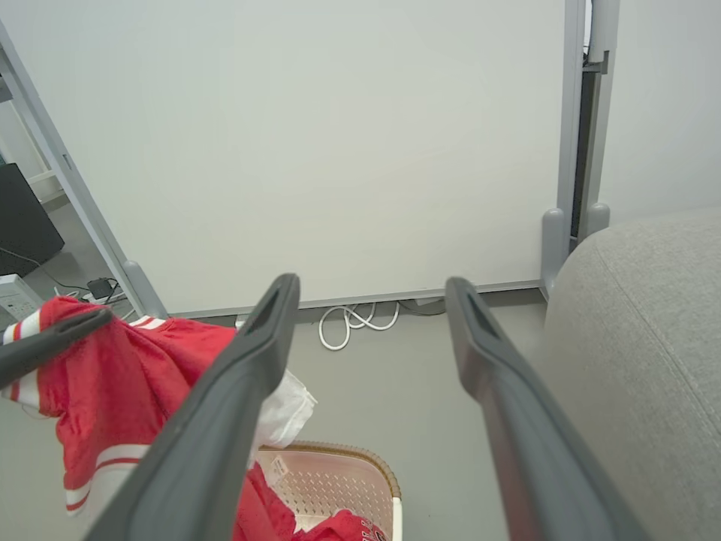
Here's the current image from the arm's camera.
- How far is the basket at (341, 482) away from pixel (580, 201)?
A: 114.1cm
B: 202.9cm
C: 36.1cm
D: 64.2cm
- D: 64.2cm
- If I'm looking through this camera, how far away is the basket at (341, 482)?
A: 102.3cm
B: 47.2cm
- B: 47.2cm
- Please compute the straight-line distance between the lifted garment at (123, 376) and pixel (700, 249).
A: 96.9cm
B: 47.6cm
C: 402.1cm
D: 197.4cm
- B: 47.6cm
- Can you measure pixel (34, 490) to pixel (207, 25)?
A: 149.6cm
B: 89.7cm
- B: 89.7cm
